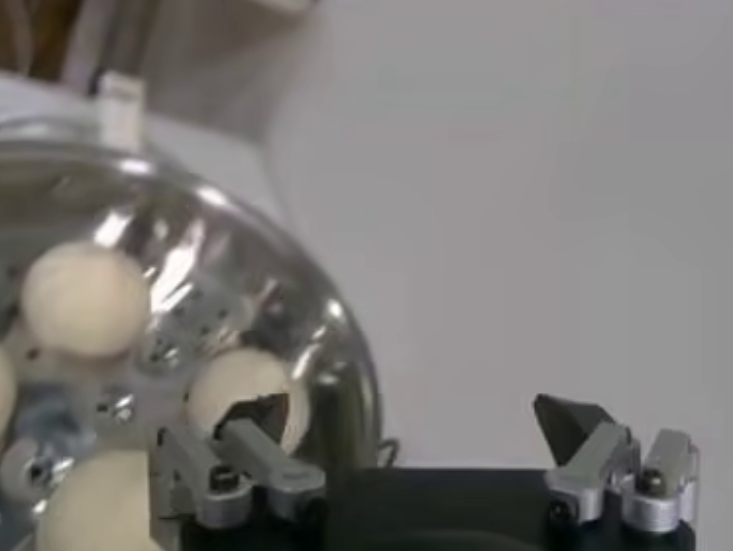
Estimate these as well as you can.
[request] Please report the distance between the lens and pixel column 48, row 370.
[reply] Depth: 15 inches.
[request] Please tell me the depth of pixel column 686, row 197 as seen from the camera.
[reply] Somewhere near 17 inches.
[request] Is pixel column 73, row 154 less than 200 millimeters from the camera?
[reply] No
